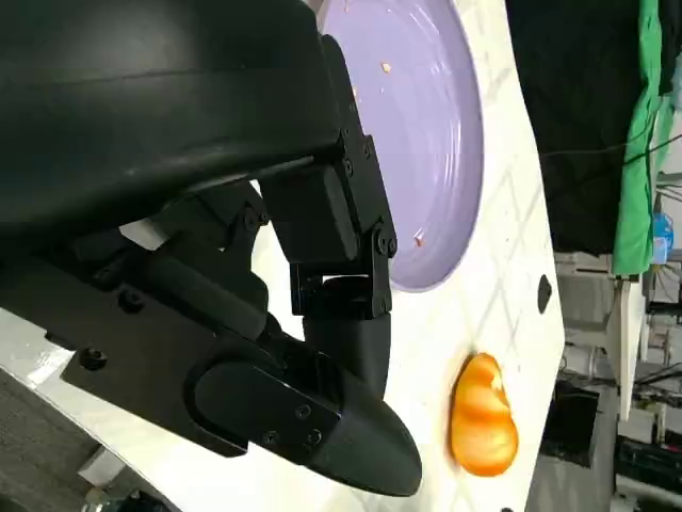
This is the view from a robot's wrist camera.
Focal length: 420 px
Input: How much distance separates the camera from the surface at column 312, row 479 (millimeters)? Roughly is fine. Use a full sentence.
Output: Along the camera's viewing axis, the surface at column 312, row 479 is 246 mm out.
Input: How much distance separates the camera from the surface at column 431, row 467 (millimeters)? Roughly is fine. Use a full sentence.
Output: Along the camera's viewing axis, the surface at column 431, row 467 is 362 mm out.
Input: Not the pixel distance, the real one: how far is the surface at column 312, row 479 from the surface at column 431, row 467 (millimeters)? Roughly is fine. Use a full sentence.
Output: A string stretched from the surface at column 312, row 479 to the surface at column 431, row 467 would measure 158 mm.
